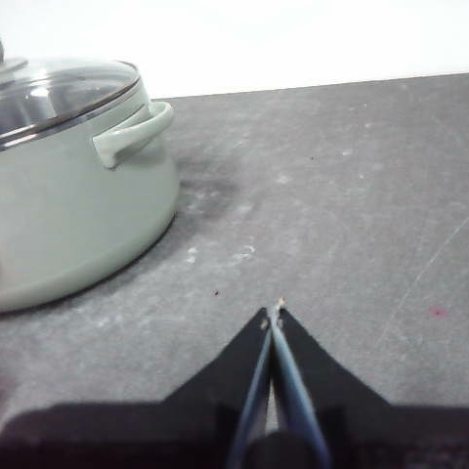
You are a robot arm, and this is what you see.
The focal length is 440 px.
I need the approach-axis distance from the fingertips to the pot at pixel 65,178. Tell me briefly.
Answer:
The approach-axis offset between the TCP and the pot at pixel 65,178 is 18.2 cm.
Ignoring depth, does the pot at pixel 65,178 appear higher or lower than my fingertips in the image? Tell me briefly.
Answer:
The pot at pixel 65,178 is higher in the image.
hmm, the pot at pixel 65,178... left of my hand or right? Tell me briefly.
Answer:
The pot at pixel 65,178 lies to the gripper's left.
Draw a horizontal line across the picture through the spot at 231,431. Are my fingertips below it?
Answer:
No.
